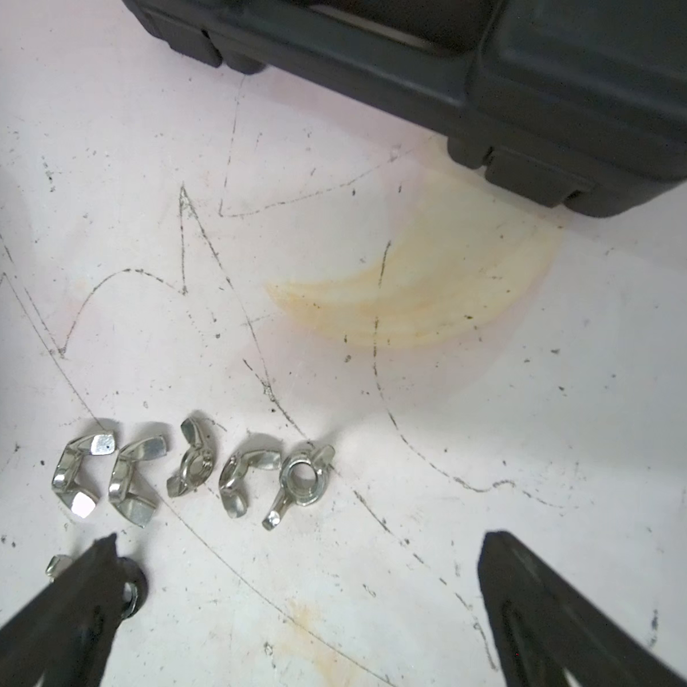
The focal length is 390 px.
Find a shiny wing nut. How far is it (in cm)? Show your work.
Pixel: (256, 459)
Edges: (223, 505), (262, 450)
Apparent size = √((262 − 223)² + (505 − 450)²) = 67 px
Physical size ≈ 2.9 cm
Distance = focal length × physical size ÷ apparent size = 390 × 2.9 ÷ 67 = 16.9 cm
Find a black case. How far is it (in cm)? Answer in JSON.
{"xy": [596, 98], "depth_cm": 10.1}
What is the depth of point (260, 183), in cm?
18.2
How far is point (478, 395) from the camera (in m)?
0.158
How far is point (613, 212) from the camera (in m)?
0.139
